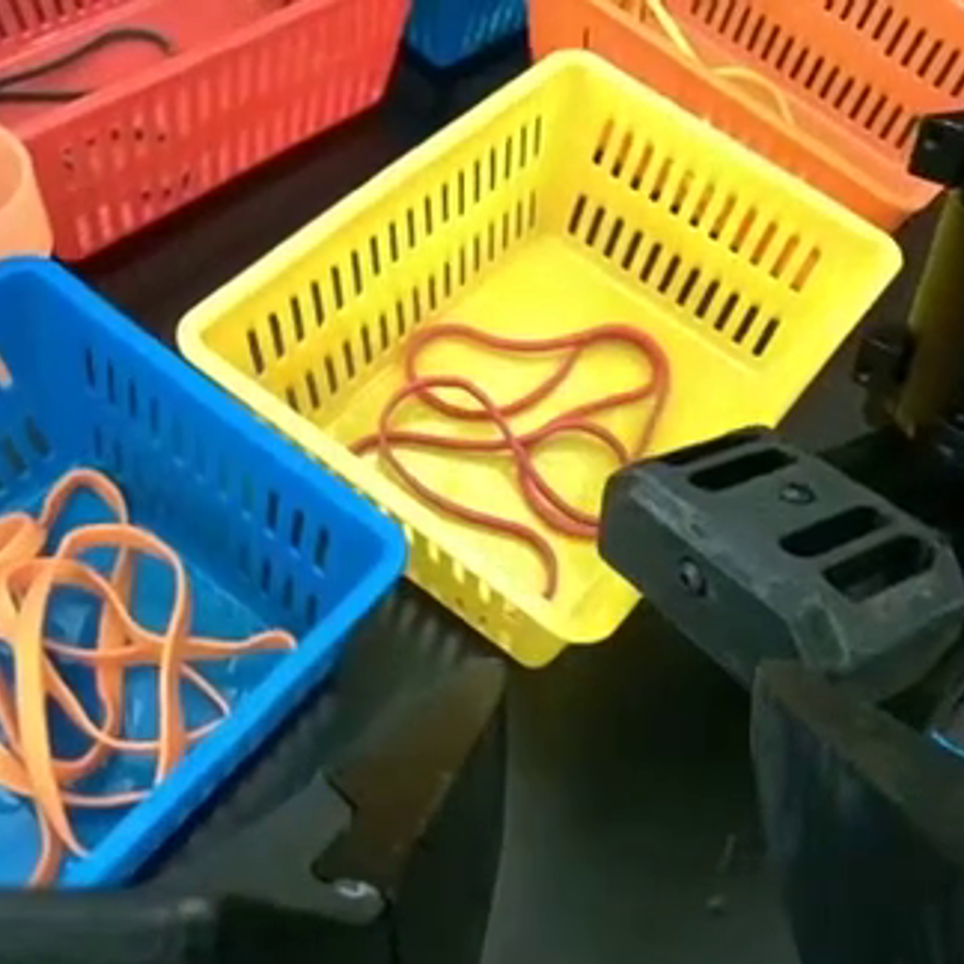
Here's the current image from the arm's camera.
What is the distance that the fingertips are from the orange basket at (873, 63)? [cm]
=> 32.7
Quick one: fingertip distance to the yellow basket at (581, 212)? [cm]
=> 22.7
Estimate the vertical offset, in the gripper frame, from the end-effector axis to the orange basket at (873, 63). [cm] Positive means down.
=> -10.1
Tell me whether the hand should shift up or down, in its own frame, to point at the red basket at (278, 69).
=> up
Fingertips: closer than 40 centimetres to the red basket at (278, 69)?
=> yes
